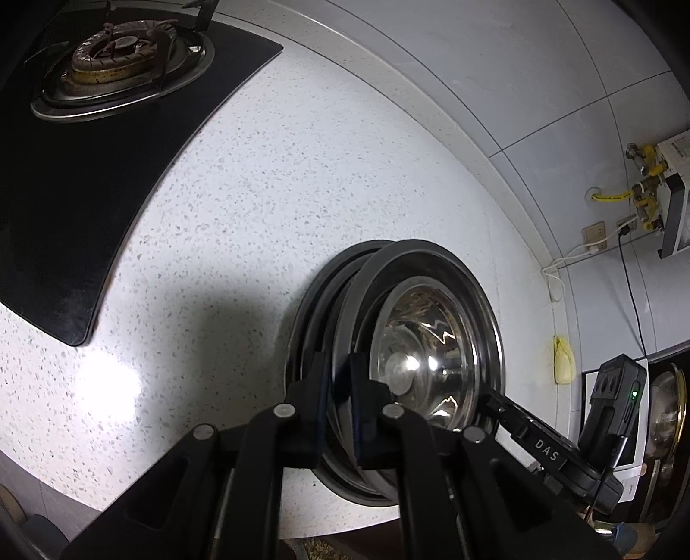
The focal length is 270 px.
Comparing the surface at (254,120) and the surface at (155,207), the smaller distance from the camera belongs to the surface at (155,207).
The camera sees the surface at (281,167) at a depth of 19.2 cm.
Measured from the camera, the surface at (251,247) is 16.1 cm away.
